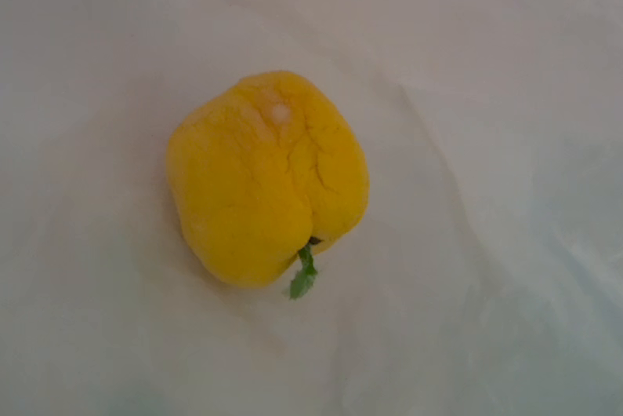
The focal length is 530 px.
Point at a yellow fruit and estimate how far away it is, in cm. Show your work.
Position in the image: (267, 180)
Edge pixels: (181, 230), (347, 124)
Size in the image = √((347 - 181)² + (230 - 124)²) = 197 px
Real size ≈ 6.4 cm
Depth = focal length · real size / size in the image = 530 · 6.4 / 197 = 17.2 cm
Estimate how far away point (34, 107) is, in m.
0.18
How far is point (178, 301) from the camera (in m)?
0.18
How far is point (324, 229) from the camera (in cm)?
17.4
